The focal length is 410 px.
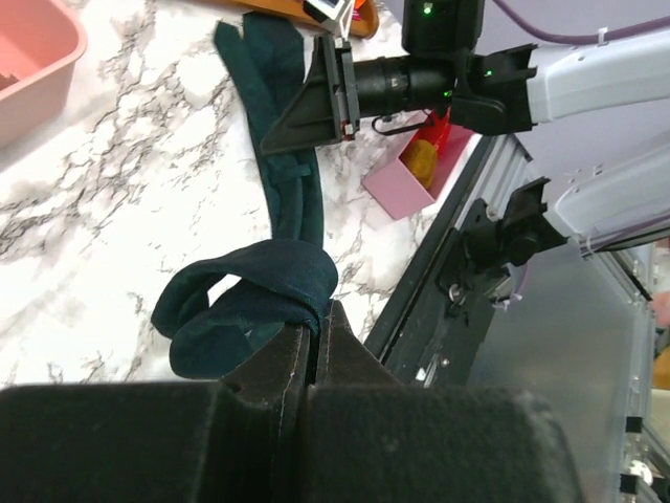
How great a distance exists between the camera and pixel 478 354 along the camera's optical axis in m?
0.568

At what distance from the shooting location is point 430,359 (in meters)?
0.517

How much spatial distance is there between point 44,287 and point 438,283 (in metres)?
0.436

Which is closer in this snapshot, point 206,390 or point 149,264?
point 206,390

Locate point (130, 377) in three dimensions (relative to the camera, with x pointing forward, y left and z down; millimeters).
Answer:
(328, 168, 98)

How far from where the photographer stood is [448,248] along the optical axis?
58.7 cm

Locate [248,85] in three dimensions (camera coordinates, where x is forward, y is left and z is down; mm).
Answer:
(458, 100, -192)

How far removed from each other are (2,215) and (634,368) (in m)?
1.022

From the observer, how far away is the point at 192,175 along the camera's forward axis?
0.405 m

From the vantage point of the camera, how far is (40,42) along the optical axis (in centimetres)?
32.1

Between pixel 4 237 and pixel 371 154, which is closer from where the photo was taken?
pixel 4 237

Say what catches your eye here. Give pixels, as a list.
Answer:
- tie (289, 199)

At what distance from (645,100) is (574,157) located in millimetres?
476

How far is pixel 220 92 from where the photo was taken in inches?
17.66

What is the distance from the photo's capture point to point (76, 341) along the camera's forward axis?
0.315m

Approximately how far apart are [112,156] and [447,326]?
434 millimetres

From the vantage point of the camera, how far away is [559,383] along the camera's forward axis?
2.160 feet

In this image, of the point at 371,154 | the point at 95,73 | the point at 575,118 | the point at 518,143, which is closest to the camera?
the point at 95,73
